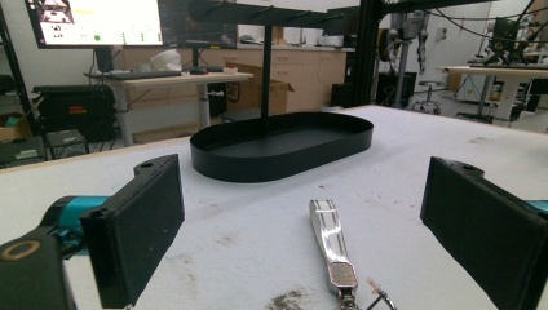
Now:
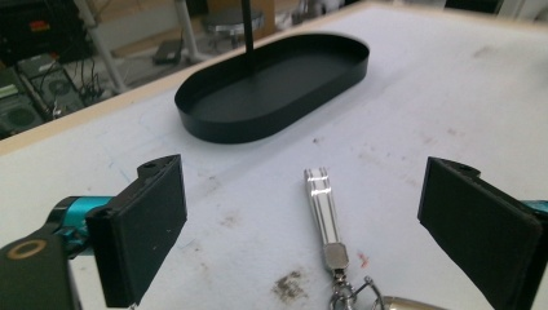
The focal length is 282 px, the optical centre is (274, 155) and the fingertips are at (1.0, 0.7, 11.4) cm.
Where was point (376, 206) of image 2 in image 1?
[386, 240]
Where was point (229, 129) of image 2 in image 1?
[237, 166]
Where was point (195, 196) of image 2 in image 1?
[194, 218]
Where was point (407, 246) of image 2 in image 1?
[422, 277]
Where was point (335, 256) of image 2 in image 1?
[341, 274]
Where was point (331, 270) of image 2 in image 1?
[336, 292]
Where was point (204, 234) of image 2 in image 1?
[197, 249]
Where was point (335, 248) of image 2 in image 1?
[341, 266]
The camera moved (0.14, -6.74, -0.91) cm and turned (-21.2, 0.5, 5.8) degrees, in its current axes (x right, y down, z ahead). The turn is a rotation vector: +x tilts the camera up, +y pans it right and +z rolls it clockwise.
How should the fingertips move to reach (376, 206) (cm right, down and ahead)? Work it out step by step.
In image 1: (386, 240)
Lens distortion: small
With the camera's turn undone = (386, 240) rotated by (21.2, -0.5, -5.8) degrees = (382, 122)
Shift in y = 122 - 206 = -84 px
Pixels from centre = 122 - 155 = -33 px
Depth = (focal length * move down - pixels from centre * move ahead) / shift = (282 * (-6.74) - (-33) * (-0.91)) / (-84) = (-1900.68 - 30.03) / (-84) = -1930.71 / (-84) = 23.0 cm
Right of the camera = (x - centre x) * depth / focal length = (376 - 274) * 23.0 / 282 = 8.3 cm
Down from the camera = (y - centre y) * depth / focal length = (206 - 155) * 23.0 / 282 = 4.2 cm
From the fingertips = (right, down, depth) - fingertips = (8.3, 4.2, 23.0) - (1.0, 0.7, 11.4) = (7.3, 3.5, 11.6) cm
If I closed now, would that point be between the fingertips? no
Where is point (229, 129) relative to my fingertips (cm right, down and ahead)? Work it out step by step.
In image 1: (237, 166)
Lens distortion: small
With the camera's turn undone = (237, 166) rotated by (21.2, -0.5, -5.8) degrees = (228, 62)
Shift in y = 62 - 129 = -67 px
Pixels from centre = 62 - 155 = -93 px
Depth = (focal length * move down - pixels from centre * move ahead) / shift = (282 * (-6.74) - (-93) * (-0.91)) / (-67) = (-1900.68 - 84.63) / (-67) = -1985.31 / (-67) = 29.6 cm
Right of the camera = (x - centre x) * depth / focal length = (229 - 274) * 29.6 / 282 = -4.7 cm
Down from the camera = (y - centre y) * depth / focal length = (129 - 155) * 29.6 / 282 = -2.7 cm
From the fingertips = (right, down, depth) - fingertips = (-4.7, -2.7, 29.6) - (1.0, 0.7, 11.4) = (-5.7, -3.4, 18.2) cm
If I closed now, would that point be between the fingertips? no
